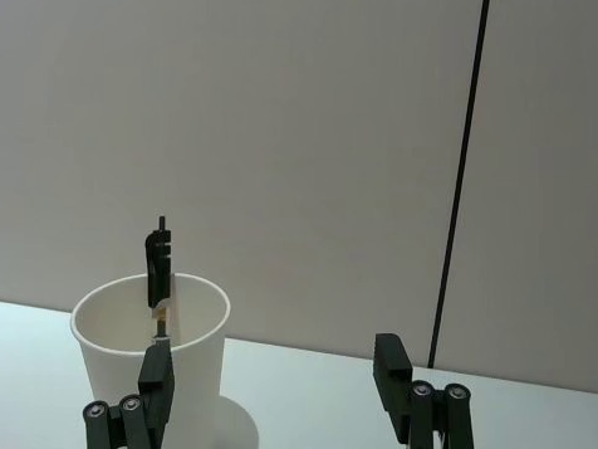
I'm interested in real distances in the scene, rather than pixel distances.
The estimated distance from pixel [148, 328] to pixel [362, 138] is 196 millimetres.
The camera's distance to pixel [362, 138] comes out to 357 millimetres.
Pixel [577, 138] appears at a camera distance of 329 millimetres.
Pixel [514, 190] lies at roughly 350 millimetres from the camera.
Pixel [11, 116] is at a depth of 404 millimetres.
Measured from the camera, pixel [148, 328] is 313 millimetres away.
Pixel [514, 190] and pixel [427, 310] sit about 114 millimetres from each other.
